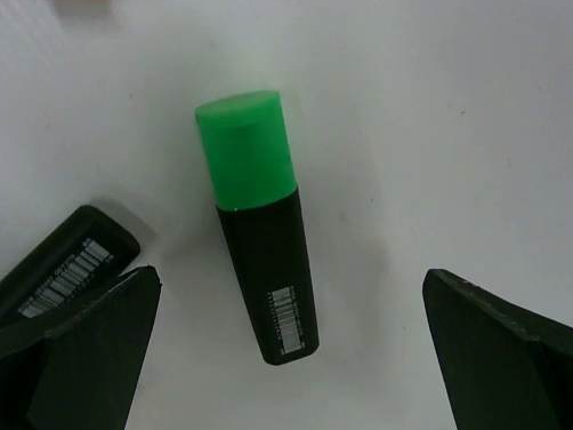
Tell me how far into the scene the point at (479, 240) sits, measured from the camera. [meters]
0.194m
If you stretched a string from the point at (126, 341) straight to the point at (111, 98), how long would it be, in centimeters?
7.0cm
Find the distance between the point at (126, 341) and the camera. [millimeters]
124mm
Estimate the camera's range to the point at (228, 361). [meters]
0.185m
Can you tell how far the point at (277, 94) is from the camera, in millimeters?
137mm
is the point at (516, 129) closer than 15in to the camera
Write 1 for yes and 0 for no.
1
